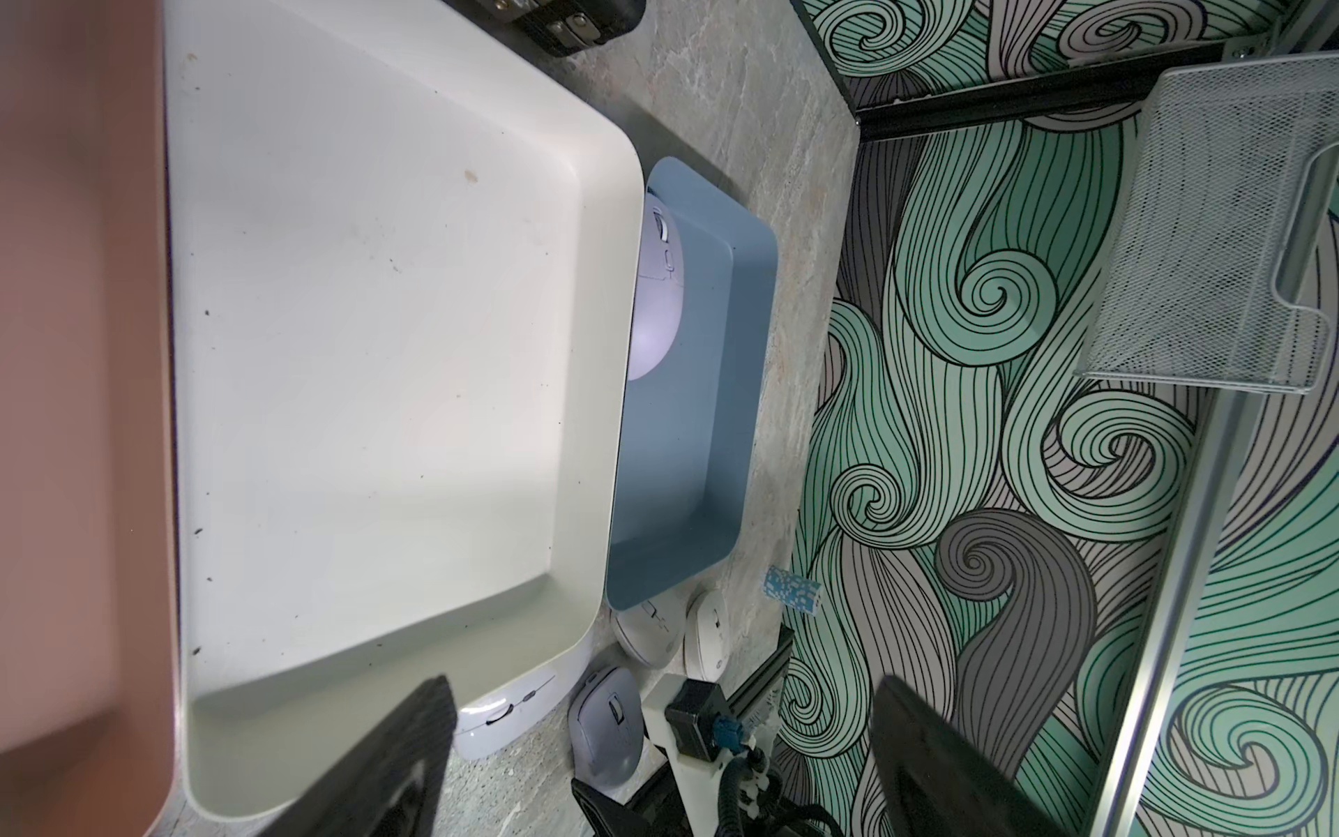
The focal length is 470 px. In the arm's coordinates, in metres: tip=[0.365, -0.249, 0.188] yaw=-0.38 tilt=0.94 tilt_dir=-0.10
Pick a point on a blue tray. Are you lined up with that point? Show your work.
Blue tray: pixel (690, 405)
Where the gripper would land if lowered vertically: (332, 493)
Offset right in the picture ≈ 0.271 m
Offset up in the picture ≈ -0.010 m, ignoring height (the point only appears above the landing spot because of the viewpoint)
Picture right, in the arm's axes = (cos(yaw), sin(yaw)) = (cos(-0.38), sin(-0.38)) = (0.929, -0.371)
Picture up, in the arm's axes = (-sin(yaw), cos(yaw)) = (0.371, 0.929)
Move = offset right × picture right + offset up × picture up = 0.271 × (0.929, -0.371) + (-0.010) × (0.371, 0.929) = (0.248, -0.110) m
Goal = tip + move = (0.365, -0.249) + (0.248, -0.110) = (0.613, -0.359) m
Length of the move = √(0.248² + (-0.110)²) = 0.271 m
Lined up (within 0.02 m)? 0.271 ≥ 0.02, so no
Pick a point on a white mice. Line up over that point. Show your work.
White mice: pixel (648, 626)
Where the gripper would land if lowered vertically: (332, 493)
Offset right in the picture ≈ 0.191 m
Offset up in the picture ≈ -0.164 m
Picture right, in the arm's axes = (cos(yaw), sin(yaw)) = (cos(-0.38), sin(-0.38)) = (0.929, -0.371)
Picture up, in the arm's axes = (-sin(yaw), cos(yaw)) = (0.371, 0.929)
Move = offset right × picture right + offset up × picture up = 0.191 × (0.929, -0.371) + (-0.164) × (0.371, 0.929) = (0.117, -0.223) m
Goal = tip + move = (0.365, -0.249) + (0.117, -0.223) = (0.482, -0.472) m
Length of the move = √(0.117² + (-0.223)²) = 0.252 m
Lined up before moving (within 0.02 m)? 0.252 ≥ 0.02, so no
